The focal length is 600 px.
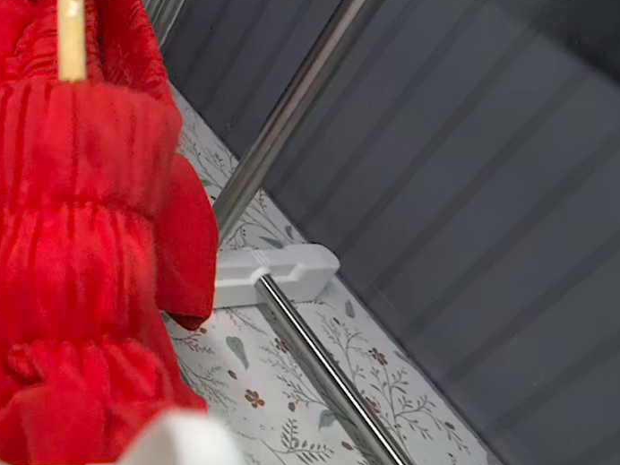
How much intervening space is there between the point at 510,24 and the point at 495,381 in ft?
1.028

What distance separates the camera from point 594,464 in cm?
63.7

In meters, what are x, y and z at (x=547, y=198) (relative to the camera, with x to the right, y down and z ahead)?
(0.193, -0.026, 0.656)

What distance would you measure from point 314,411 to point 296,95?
235 mm

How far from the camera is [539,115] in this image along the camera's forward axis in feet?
2.167

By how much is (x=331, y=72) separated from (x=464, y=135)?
0.306m

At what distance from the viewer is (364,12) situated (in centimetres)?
40.2

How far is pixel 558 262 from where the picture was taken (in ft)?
2.137

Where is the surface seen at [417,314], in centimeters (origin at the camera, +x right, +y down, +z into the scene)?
(9.9, 8.2, 71.6)

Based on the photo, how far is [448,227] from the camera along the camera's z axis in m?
0.701

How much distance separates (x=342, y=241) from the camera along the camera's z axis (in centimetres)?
76.4

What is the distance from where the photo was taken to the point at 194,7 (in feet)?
2.910

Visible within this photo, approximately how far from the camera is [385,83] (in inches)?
29.12

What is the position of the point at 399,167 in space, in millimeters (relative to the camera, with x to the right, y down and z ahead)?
(82, -63, 728)

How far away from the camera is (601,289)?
635 millimetres

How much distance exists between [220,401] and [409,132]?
1.258ft
